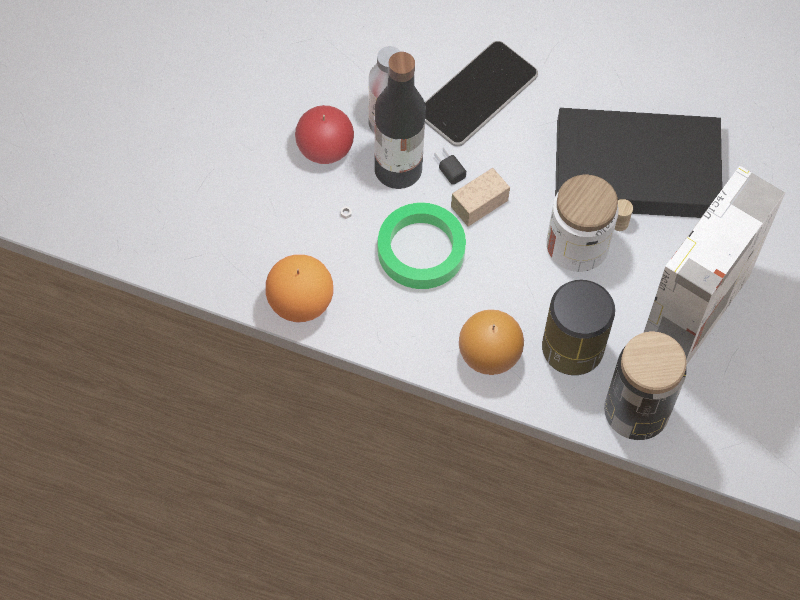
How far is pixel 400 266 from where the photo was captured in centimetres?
209.6

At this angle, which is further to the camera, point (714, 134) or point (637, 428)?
point (714, 134)

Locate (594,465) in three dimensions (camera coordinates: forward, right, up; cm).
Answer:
(283.6, 31.4, -26.7)

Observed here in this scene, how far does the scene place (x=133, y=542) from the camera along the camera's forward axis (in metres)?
2.763

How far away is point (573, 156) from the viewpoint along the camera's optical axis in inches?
84.98

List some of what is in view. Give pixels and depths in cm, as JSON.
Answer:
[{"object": "box", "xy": [644, 157], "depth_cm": 216.0}]

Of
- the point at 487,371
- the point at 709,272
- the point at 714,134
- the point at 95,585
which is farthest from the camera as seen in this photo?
the point at 95,585

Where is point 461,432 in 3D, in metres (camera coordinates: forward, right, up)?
(2.857, 0.100, -0.216)

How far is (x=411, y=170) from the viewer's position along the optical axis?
84.27 inches

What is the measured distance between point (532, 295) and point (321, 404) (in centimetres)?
83.7

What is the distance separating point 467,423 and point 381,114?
3.043 feet

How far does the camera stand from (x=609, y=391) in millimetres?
1994

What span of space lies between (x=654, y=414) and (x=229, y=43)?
74.8cm

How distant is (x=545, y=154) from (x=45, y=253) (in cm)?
62.9

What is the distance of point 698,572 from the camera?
108.59 inches

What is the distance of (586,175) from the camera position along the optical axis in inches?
80.84

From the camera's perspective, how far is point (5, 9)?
7.486ft

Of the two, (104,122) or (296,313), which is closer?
(296,313)
